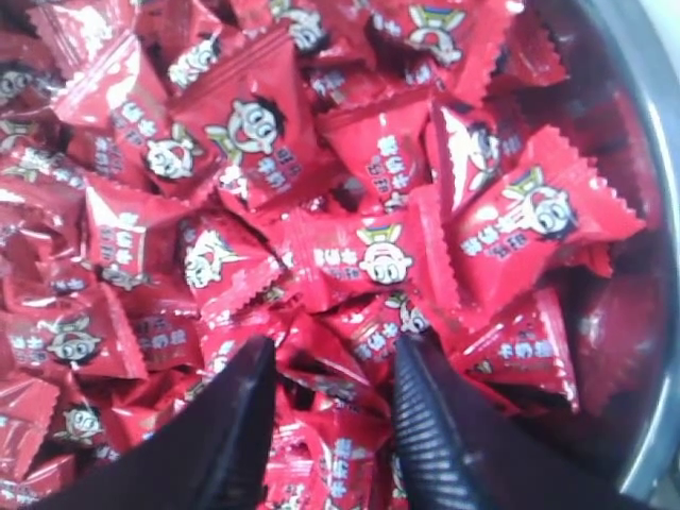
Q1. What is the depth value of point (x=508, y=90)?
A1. 12.5 centimeters

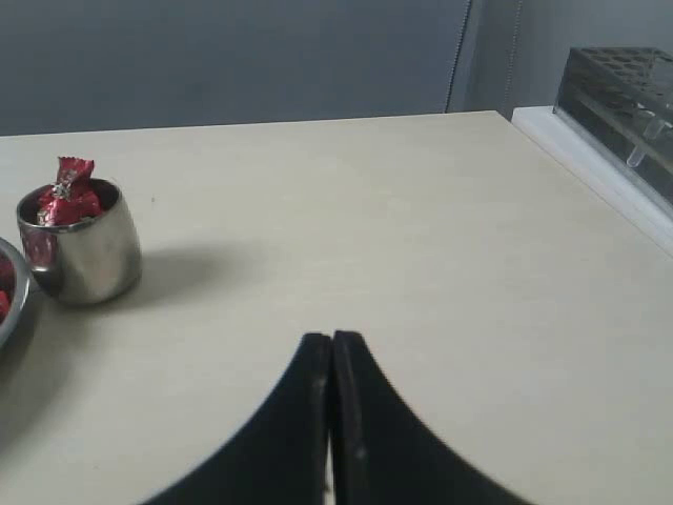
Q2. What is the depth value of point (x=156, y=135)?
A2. 63.1 centimeters

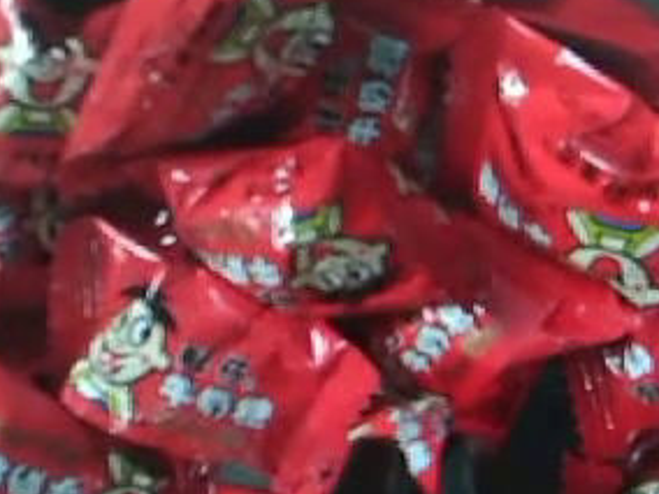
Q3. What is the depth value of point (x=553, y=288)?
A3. 13.4 centimeters

